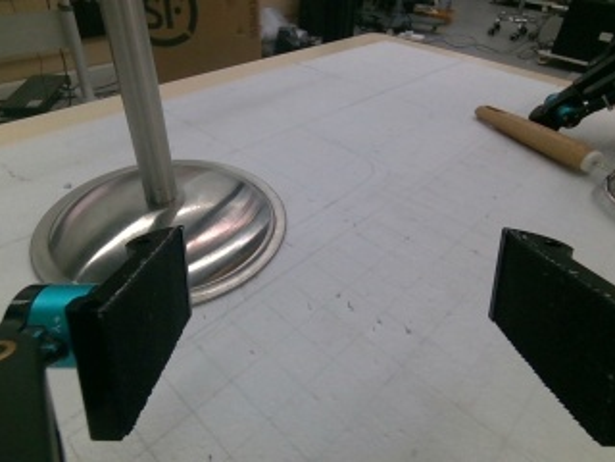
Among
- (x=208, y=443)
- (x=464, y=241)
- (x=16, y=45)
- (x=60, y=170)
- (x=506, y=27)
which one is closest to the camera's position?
(x=208, y=443)

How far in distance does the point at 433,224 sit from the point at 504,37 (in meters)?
3.215

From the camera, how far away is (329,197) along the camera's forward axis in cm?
30.8

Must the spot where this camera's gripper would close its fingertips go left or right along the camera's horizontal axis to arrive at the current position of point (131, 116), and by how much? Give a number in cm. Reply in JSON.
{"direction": "left", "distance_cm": 10.1}

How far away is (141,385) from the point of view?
0.256 ft

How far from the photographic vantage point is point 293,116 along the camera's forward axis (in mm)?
428

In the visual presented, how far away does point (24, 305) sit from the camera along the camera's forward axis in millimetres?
78

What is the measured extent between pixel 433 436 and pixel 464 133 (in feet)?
1.083

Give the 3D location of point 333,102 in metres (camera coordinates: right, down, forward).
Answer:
(0.029, -0.143, 0.467)

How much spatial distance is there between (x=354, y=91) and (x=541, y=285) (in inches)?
17.88

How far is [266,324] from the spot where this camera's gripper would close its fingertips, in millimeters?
104

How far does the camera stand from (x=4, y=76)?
6.594ft

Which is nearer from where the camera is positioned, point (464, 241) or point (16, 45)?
point (464, 241)

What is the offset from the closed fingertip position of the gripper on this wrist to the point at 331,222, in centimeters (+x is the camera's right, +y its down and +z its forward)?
(0.9, -1.3, 16.8)

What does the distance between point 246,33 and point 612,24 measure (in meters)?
2.007

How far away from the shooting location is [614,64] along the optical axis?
1.190ft

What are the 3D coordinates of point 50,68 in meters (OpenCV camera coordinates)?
(-1.314, -0.832, 2.097)

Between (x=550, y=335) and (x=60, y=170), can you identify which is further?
(x=60, y=170)

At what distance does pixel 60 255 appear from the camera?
22.7 cm

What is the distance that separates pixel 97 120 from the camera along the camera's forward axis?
15.25 inches

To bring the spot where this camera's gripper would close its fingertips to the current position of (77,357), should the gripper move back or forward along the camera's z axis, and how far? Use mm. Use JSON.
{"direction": "back", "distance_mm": 46}

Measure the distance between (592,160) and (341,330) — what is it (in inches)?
11.25

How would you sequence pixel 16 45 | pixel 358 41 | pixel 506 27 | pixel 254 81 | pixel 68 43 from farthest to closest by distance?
pixel 506 27 > pixel 68 43 > pixel 16 45 > pixel 358 41 > pixel 254 81

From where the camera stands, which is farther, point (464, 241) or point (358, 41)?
point (358, 41)

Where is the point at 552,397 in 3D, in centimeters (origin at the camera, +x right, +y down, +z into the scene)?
(10.8, 7.3, 18.5)

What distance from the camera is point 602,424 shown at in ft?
0.233

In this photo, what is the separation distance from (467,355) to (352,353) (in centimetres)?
5.6
